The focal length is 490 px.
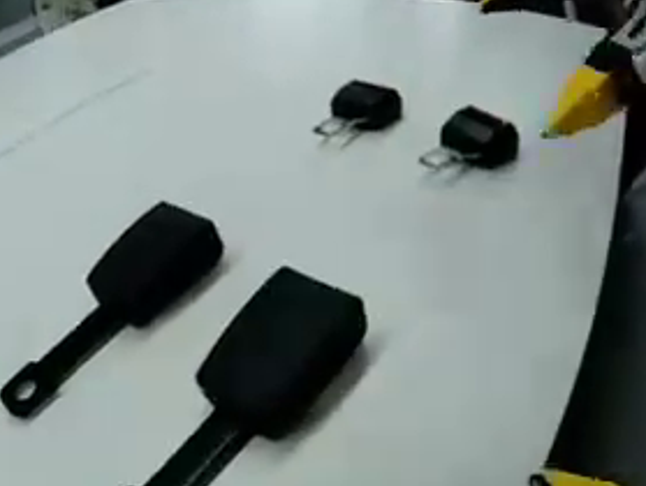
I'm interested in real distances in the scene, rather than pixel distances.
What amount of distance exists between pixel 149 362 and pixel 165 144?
0.262m

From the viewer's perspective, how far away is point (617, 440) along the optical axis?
19.2 centimetres

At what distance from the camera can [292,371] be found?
21.6cm

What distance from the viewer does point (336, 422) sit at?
0.222 m

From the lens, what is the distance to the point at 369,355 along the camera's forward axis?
0.250m

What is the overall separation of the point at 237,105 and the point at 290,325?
336 millimetres

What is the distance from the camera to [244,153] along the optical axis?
419 millimetres

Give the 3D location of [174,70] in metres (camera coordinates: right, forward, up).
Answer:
(-0.201, 0.631, 0.242)

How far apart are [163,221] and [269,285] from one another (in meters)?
0.096

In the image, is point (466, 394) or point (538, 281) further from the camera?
point (538, 281)

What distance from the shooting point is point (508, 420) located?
212mm

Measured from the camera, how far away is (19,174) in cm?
45.7

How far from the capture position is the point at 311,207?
0.349 metres

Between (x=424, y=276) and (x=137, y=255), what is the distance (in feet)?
0.573

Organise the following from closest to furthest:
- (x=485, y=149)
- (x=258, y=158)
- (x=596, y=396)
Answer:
(x=596, y=396)
(x=485, y=149)
(x=258, y=158)

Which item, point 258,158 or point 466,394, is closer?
point 466,394

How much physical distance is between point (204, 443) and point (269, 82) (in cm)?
43.2

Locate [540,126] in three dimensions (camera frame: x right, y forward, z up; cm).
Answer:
(20.0, 40.7, 10.3)

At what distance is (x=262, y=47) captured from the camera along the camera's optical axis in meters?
0.651

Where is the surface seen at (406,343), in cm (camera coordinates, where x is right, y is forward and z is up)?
(4.5, 25.3, -5.3)

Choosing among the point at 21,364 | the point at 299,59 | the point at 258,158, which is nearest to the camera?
the point at 21,364

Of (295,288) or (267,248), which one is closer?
(295,288)
